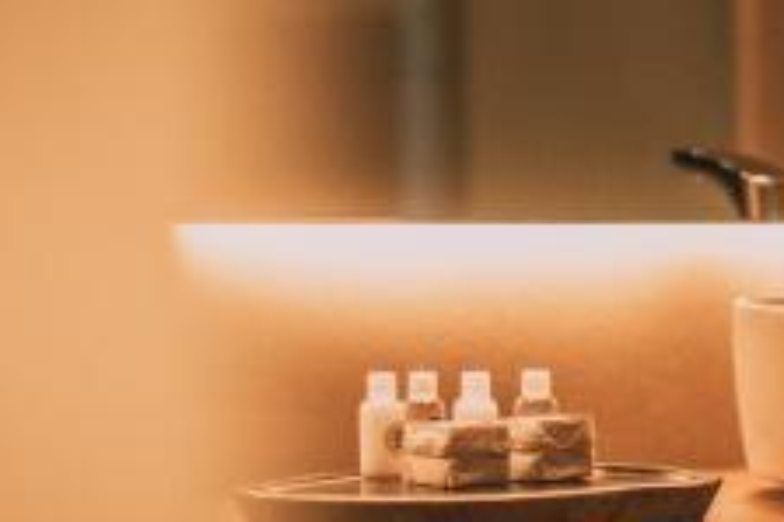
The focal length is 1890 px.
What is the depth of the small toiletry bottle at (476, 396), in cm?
137.0
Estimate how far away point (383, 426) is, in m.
1.35
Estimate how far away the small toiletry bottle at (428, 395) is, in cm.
137.3
